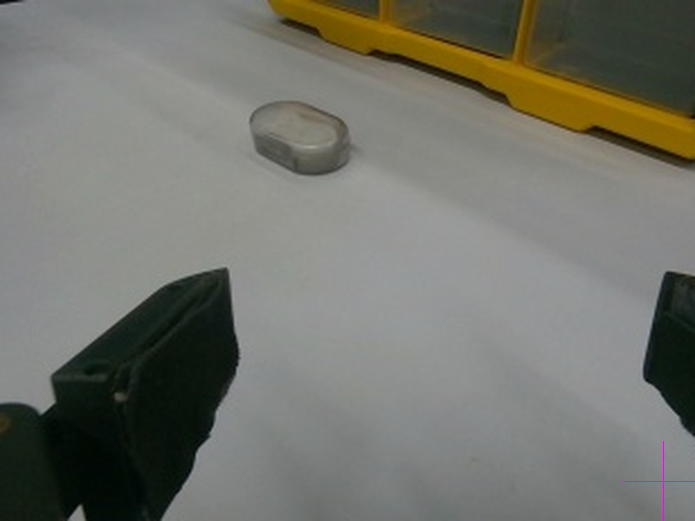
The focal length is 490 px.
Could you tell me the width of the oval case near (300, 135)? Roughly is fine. Just about 6 centimetres.
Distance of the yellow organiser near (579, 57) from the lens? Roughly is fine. Its depth is about 30 centimetres.
